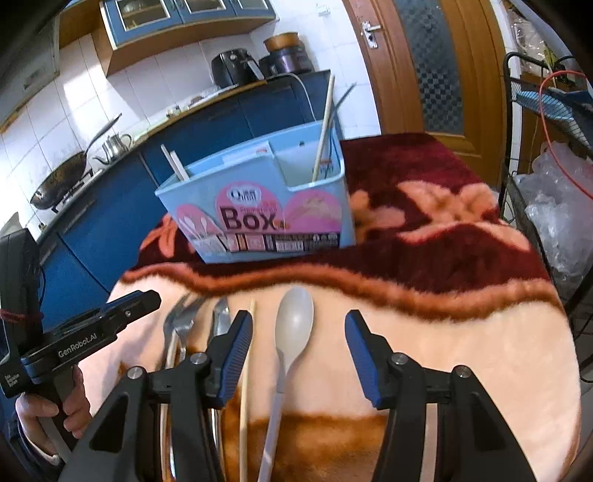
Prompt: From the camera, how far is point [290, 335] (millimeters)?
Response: 155

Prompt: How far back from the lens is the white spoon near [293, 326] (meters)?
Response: 0.160

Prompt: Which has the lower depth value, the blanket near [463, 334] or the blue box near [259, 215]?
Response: blanket

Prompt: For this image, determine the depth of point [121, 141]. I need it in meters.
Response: 0.740

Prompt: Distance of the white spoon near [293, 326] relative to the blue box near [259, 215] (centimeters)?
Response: 9.8

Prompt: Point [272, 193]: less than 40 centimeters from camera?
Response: yes

